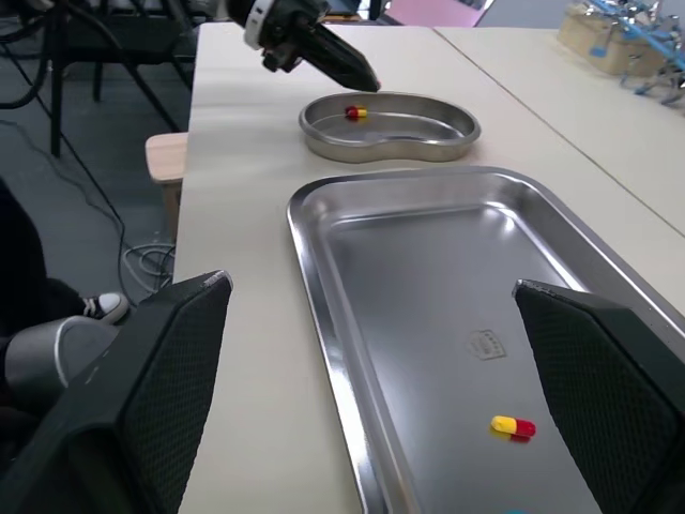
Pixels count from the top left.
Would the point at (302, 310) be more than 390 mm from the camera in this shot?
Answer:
No.
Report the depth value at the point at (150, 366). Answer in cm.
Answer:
6.1
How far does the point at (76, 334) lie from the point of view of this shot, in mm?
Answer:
366
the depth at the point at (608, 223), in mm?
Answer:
351
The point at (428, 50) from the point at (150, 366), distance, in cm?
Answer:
71.7
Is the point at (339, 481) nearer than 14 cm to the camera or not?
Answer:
No.
